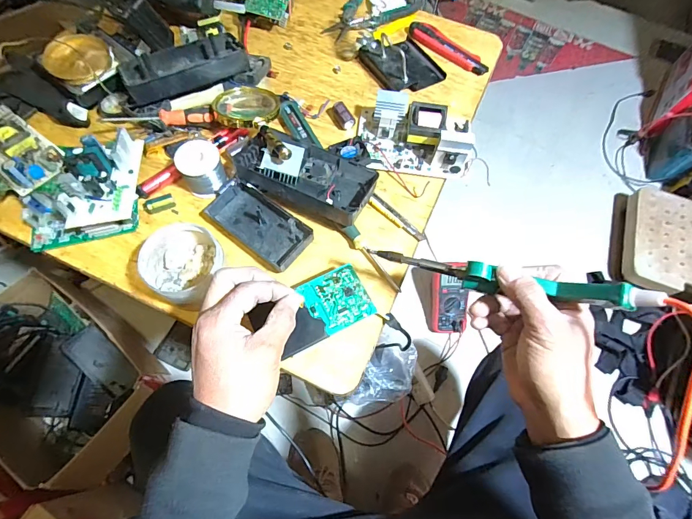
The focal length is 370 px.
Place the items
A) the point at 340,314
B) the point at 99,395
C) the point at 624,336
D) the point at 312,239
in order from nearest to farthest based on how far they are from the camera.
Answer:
1. the point at 340,314
2. the point at 312,239
3. the point at 99,395
4. the point at 624,336

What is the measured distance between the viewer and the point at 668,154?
3.712ft

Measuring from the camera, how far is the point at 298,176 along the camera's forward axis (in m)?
0.473

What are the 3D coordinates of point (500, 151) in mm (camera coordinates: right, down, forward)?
(525, -369, 1271)

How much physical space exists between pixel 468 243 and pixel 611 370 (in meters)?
0.525

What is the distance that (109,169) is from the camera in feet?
1.513

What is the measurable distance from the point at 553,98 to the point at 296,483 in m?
1.449

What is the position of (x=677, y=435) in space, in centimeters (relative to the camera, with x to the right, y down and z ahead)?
(77.7, 41.2, 87.3)

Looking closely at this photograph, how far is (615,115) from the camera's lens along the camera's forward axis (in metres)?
1.284

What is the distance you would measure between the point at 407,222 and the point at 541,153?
97.3cm

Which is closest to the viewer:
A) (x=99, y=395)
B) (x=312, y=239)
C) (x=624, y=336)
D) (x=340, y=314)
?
(x=340, y=314)

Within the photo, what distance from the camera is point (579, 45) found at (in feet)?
4.647

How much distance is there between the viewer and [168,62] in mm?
556

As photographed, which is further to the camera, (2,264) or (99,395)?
(2,264)

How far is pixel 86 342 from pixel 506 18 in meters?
1.772

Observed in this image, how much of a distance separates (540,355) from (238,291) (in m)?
0.252

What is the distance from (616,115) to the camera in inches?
50.47

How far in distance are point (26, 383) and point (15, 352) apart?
0.072m

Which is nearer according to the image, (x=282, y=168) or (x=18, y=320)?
(x=282, y=168)

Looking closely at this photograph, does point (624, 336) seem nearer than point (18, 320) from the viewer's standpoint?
No

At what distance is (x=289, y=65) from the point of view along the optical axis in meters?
0.599

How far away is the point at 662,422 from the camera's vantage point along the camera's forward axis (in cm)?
89.6

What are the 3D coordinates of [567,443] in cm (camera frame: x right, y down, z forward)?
(17.3, 14.3, 29.1)
